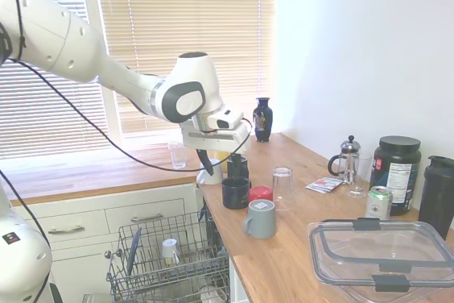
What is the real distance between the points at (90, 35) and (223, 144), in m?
0.398
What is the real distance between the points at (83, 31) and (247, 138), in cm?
43.0
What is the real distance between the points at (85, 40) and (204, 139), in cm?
38.9
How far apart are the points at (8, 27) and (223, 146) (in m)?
0.504
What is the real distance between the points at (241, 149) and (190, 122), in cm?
16.3
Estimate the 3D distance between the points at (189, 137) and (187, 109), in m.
0.174
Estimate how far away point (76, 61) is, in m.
0.531
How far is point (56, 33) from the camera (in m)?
0.495
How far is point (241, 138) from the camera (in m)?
0.778
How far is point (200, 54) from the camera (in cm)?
70.8
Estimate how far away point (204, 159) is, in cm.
90.7
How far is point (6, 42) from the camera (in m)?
0.464
